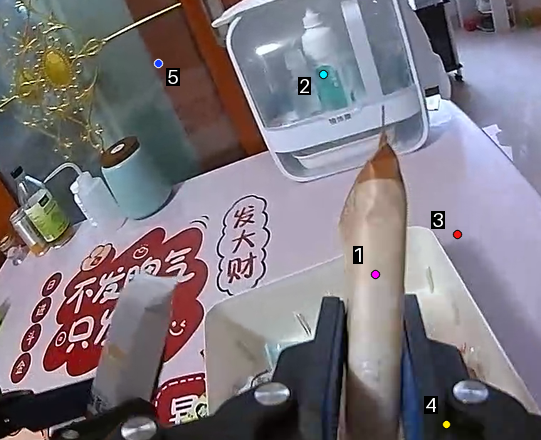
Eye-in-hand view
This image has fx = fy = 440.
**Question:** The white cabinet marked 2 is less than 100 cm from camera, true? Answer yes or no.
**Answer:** Yes

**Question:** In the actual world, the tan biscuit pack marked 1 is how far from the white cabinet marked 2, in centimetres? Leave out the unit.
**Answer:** 56.1

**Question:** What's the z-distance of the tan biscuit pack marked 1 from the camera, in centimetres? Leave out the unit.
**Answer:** 10.0

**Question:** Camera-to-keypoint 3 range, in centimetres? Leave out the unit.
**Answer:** 48.7

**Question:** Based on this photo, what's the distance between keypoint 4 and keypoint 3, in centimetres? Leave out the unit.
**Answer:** 45.7

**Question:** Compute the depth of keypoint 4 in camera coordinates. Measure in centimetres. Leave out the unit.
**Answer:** 7.3

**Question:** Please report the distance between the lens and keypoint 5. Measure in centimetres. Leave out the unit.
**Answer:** 79.5

